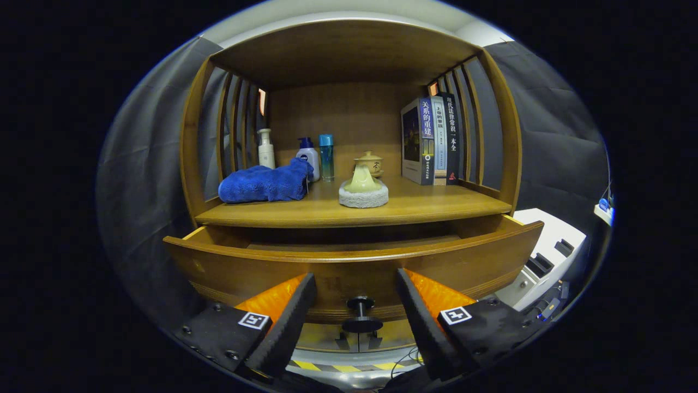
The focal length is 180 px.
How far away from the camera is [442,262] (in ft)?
0.470

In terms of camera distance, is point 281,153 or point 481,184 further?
point 281,153

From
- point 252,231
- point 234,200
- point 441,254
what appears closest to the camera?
point 441,254

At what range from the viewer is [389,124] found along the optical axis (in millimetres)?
511

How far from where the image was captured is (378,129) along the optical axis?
1.692ft

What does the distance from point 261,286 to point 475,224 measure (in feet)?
1.265

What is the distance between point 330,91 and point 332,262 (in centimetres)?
57.7

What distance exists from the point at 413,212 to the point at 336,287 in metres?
0.149

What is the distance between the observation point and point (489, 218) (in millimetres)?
261

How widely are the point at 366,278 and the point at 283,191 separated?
0.217m

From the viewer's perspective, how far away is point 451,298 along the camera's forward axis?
8.6 centimetres

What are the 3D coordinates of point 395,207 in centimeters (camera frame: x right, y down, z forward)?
(5.9, 0.5, 25.2)

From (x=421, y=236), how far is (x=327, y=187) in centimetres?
25.3

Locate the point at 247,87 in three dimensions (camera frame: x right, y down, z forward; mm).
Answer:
(-286, -356, 307)

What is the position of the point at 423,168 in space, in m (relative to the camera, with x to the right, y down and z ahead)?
(0.162, -0.094, 0.386)

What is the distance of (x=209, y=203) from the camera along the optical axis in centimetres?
25.7

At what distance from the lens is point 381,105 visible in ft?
1.600

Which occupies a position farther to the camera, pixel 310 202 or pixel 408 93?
pixel 408 93

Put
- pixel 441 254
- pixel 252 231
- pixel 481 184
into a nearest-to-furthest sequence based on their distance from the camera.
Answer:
pixel 441 254
pixel 481 184
pixel 252 231

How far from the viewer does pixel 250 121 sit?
1.226 ft

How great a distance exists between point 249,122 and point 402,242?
0.519 m

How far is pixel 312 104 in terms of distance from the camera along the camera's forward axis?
1.569 ft

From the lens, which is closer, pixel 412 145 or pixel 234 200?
pixel 234 200
